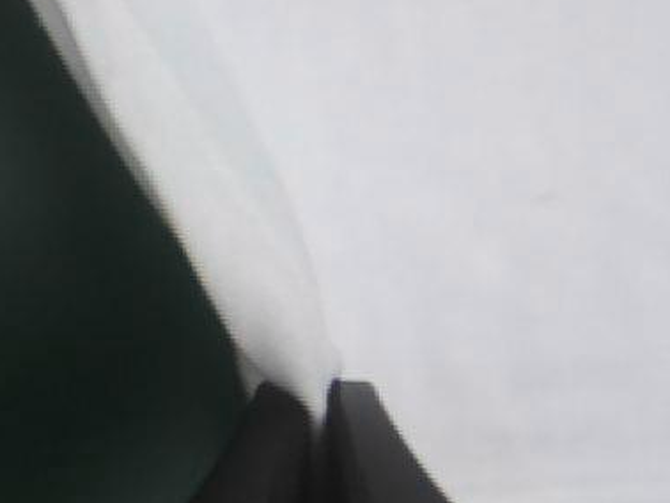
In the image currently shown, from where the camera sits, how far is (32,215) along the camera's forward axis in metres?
0.202

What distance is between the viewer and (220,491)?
0.295 feet

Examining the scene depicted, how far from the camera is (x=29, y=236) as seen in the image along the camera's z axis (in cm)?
20.2

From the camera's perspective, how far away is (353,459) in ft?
0.314

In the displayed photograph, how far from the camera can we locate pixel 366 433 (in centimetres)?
10.2
